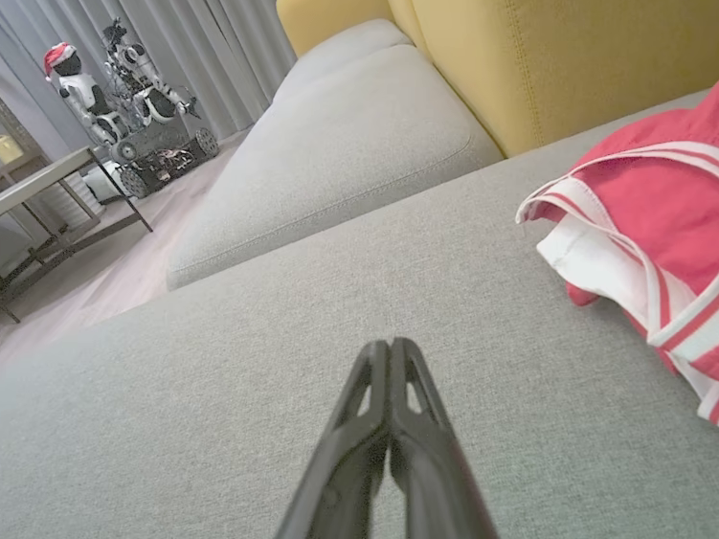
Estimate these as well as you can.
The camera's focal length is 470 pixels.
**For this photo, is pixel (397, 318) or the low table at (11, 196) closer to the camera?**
Pixel (397, 318)

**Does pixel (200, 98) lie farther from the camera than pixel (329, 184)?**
Yes

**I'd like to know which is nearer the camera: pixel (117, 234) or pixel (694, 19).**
Pixel (694, 19)

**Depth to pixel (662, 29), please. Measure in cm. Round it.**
51 cm

